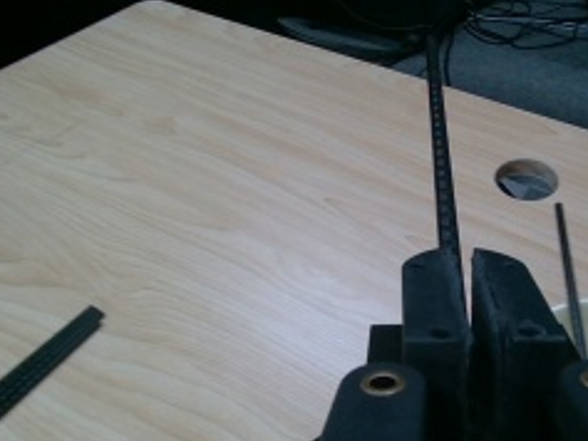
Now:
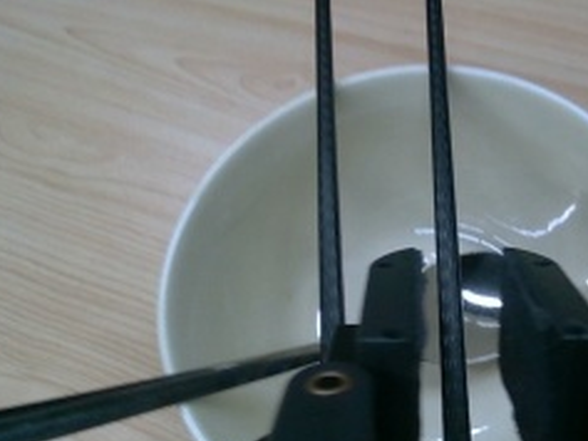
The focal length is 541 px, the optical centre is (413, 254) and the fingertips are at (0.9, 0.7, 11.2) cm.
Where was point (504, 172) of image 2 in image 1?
out of view
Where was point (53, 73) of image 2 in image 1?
[318, 229]
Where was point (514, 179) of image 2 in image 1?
out of view
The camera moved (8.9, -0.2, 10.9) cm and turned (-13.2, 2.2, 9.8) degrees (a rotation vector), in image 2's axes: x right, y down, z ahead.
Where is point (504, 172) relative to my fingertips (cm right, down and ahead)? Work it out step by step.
In image 1: out of view, so can't triangulate
Estimated depth ≈ 16.4 cm
Right of the camera = (x - centre x) · depth / focal length = (504 - 413) · 16.4 / 541 = 2.8 cm
Down from the camera = (y - centre y) · depth / focal length = (172 - 254) · 16.4 / 541 = -2.5 cm
From the fingertips = (right, down, depth) - fingertips = (2.8, -2.5, 16.4) - (0.9, 0.7, 11.2) = (1.9, -3.2, 5.2) cm
Between the fingers? no
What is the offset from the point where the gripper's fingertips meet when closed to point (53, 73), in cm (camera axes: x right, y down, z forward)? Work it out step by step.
In image 1: (318, 229)
Lens distortion: small
With the camera's turn undone = (318, 229) rotated by (13.2, -2.2, -9.8) degrees = (279, 120)
Parallax in x = 279 - 53 = 226 px
Pixels from centre = 279 - 413 = -134 px
Depth = (focal length · move right - pixels from centre · move ahead) / parallax = (541 · 8.9 - (-134) · 10.9) / 226 = (4814.9 - (-1460.6)) / 226 = 6275.5 / 226 = 27.8 cm
Right of the camera ≈ -18.7 cm
Down from the camera ≈ -9.4 cm
From the fingertips = (right, down, depth) - fingertips = (-18.7, -9.4, 27.8) - (0.9, 0.7, 11.2) = (-19.6, -10.1, 16.6) cm
Between the fingers? no
